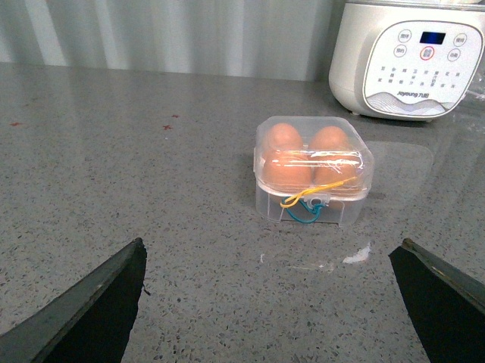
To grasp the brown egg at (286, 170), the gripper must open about 4 cm.
